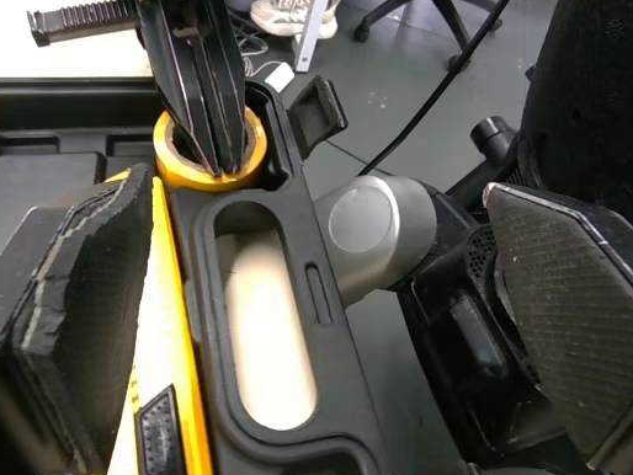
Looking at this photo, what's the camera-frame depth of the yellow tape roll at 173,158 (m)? It's about 0.200m away.
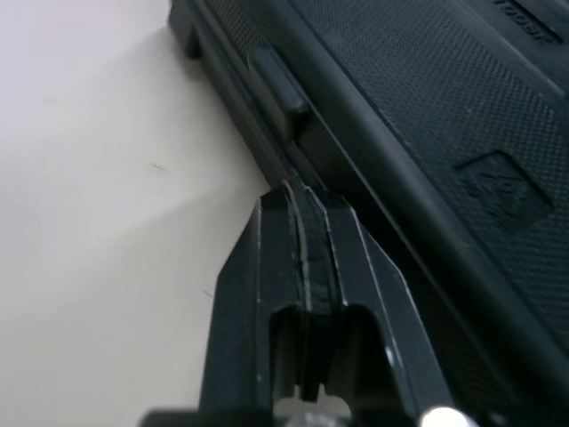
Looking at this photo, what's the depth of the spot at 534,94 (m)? It's about 0.094m away.
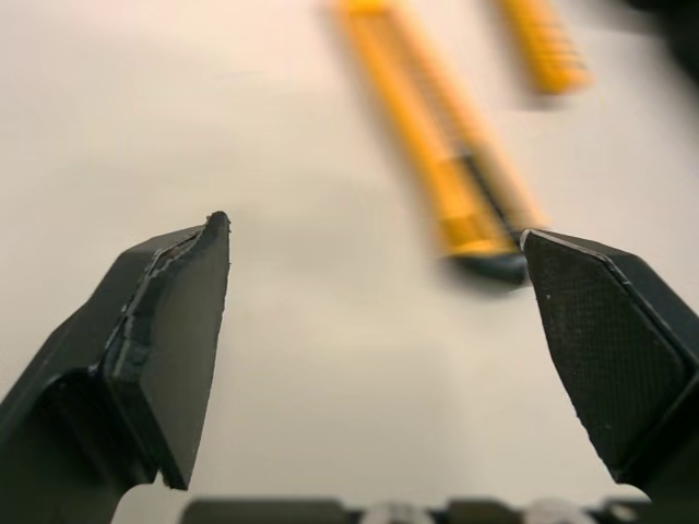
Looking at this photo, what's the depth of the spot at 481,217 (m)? It's about 0.152m away.
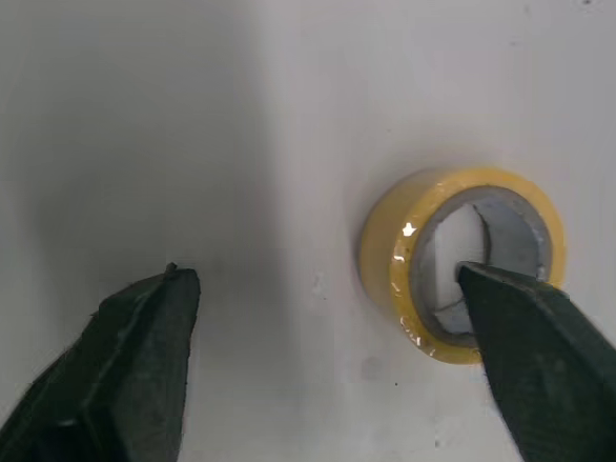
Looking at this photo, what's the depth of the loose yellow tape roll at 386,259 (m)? It's about 0.097m away.
